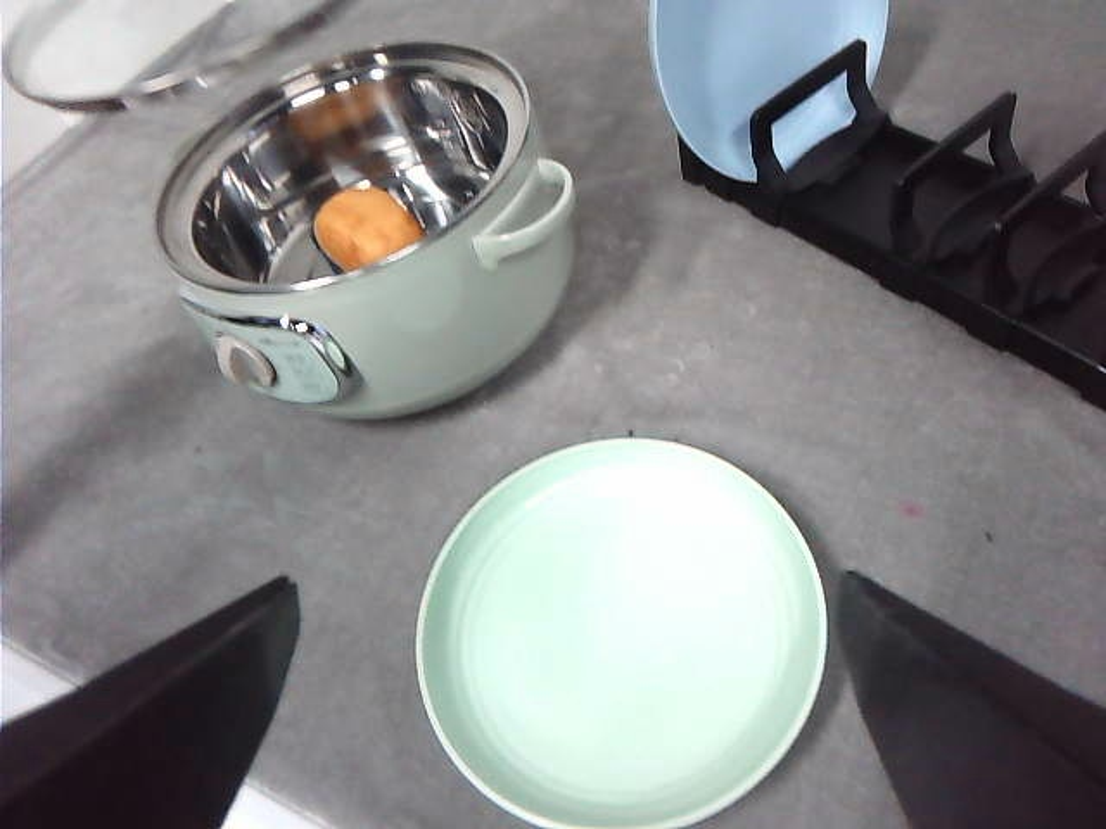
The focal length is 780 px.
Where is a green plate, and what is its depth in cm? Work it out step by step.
Pixel: (622, 631)
Edges: (417, 632), (826, 632)
Span in the image = 826 - 417 = 409 px
Real span ~ 19.9 cm
Depth = focal length * real span / span in the image = 780 * 19.9 / 409 = 38.0 cm
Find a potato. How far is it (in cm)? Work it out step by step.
Pixel: (367, 227)
Edges: (320, 246), (401, 206)
Span in the image = sqrt((401 - 320)**2 + (246 - 206)**2) = 90 px
Real span ~ 6.0 cm
Depth = focal length * real span / span in the image = 780 * 6.0 / 90 = 52.0 cm
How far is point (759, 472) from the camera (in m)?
0.440
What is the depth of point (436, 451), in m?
0.496
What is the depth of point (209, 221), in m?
0.498
